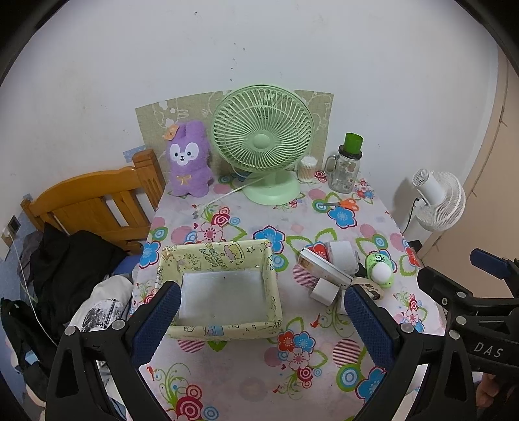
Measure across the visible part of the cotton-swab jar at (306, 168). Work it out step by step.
Real size ≈ 8.8 cm
Edge pixels: (303, 182), (309, 155)
Size in pixels = √((309 - 303)² + (182 - 155)²) = 28 px
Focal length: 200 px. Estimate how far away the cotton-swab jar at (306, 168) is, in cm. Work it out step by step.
Depth = focal length · real size / size in pixels = 200 · 8.8 / 28 = 62.9 cm
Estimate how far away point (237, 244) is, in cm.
34.6
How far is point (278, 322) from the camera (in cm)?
25.2
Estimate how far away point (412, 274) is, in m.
0.39
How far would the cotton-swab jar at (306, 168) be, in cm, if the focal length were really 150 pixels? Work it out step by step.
Depth = focal length · real size / size in pixels = 150 · 8.8 / 28 = 47.1 cm
